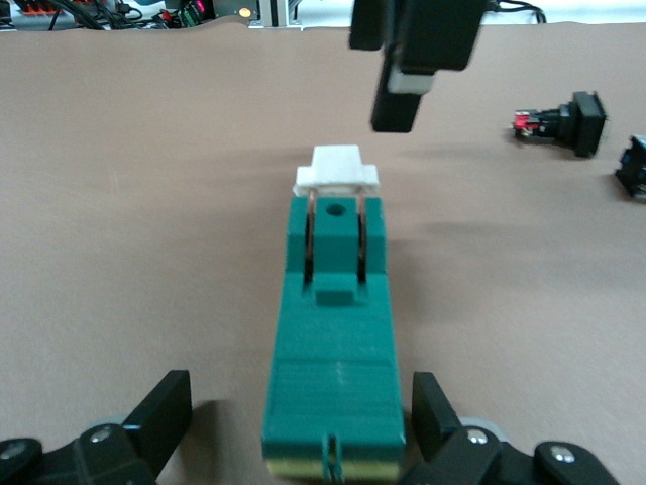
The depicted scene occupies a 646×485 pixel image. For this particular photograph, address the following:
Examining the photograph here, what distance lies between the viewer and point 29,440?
10.3 centimetres

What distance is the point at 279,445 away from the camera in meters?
0.115

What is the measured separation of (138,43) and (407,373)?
1.909ft

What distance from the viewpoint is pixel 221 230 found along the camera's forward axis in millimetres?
232

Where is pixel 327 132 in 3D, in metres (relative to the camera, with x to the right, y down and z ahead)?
(0.001, -0.096, 0.330)

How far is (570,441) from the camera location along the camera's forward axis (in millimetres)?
141

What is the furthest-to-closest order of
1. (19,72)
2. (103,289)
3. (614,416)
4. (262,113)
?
(19,72) → (262,113) → (103,289) → (614,416)

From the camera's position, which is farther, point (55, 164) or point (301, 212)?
point (55, 164)

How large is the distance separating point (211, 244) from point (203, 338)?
66mm

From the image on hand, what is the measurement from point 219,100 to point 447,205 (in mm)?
255

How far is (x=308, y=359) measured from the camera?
0.133m

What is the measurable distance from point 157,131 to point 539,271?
30.6cm

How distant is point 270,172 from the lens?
282 millimetres

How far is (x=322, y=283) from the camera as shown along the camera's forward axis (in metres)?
0.154

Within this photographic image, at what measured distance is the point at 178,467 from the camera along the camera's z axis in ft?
0.442

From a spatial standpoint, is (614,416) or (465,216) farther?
(465,216)

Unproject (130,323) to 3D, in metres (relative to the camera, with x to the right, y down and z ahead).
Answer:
(-0.091, 0.036, 0.181)

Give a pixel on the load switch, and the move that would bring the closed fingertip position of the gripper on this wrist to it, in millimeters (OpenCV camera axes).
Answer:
(334,334), offset (13, -31, -23)
